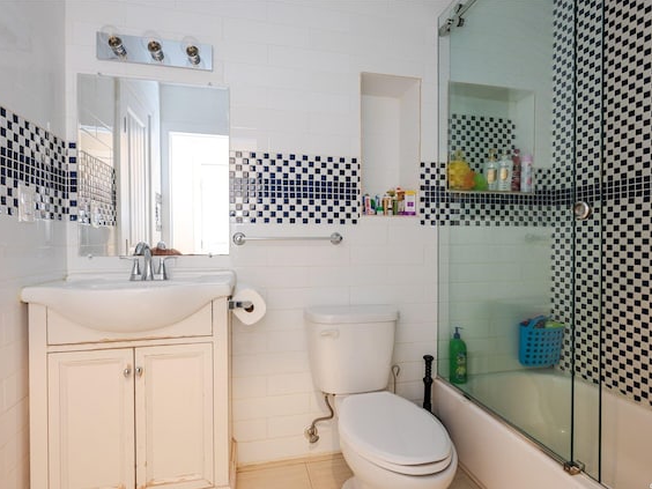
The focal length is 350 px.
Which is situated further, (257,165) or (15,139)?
(257,165)

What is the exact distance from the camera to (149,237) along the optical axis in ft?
5.30

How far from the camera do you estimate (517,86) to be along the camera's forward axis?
154 cm

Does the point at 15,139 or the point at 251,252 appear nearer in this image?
the point at 15,139

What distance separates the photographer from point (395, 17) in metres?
1.85

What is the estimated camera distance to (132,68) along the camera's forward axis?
61.8 inches

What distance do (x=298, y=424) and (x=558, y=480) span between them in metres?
1.08

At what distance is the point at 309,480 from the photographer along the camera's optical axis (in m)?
1.62

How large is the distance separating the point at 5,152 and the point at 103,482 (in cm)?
119

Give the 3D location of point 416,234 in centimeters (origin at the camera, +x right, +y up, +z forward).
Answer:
(48, 6, 189)

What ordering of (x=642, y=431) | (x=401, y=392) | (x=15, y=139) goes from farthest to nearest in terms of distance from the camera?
(x=401, y=392), (x=642, y=431), (x=15, y=139)

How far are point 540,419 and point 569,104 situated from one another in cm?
113

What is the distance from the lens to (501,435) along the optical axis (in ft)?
4.61

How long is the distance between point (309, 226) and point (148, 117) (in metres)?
0.89

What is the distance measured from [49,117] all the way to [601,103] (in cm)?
202

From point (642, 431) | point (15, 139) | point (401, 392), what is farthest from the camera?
point (401, 392)

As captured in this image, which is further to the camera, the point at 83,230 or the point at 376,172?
the point at 376,172

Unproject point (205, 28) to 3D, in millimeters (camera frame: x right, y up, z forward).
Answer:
(-556, 992, 1620)

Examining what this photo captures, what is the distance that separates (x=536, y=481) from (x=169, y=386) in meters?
1.34

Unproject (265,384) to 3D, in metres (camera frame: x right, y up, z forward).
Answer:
(-0.29, -0.68, 1.71)

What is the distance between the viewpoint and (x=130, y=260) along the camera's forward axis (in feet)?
5.21

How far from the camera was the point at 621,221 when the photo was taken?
1.57m

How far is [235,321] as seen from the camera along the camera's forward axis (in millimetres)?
1675
